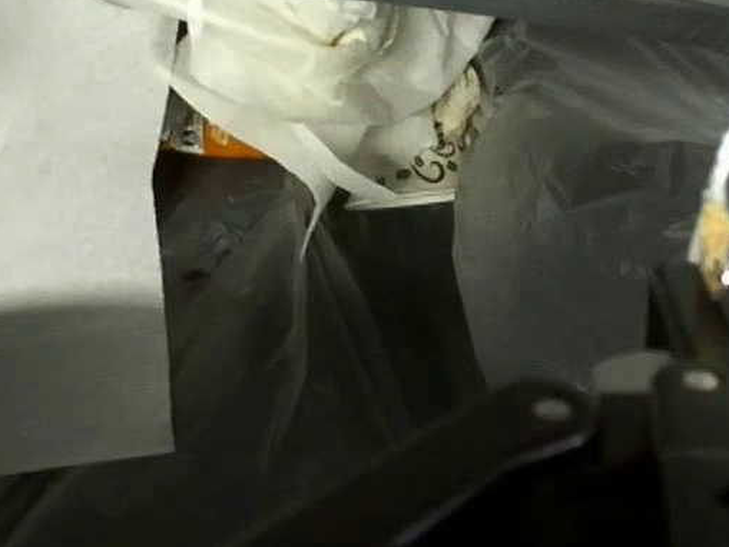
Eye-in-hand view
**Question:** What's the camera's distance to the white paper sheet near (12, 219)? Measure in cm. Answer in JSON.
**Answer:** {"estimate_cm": 53.7}

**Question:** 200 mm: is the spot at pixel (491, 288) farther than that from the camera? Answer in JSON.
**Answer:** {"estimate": true}

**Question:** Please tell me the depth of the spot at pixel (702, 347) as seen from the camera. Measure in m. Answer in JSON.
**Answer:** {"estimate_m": 0.135}

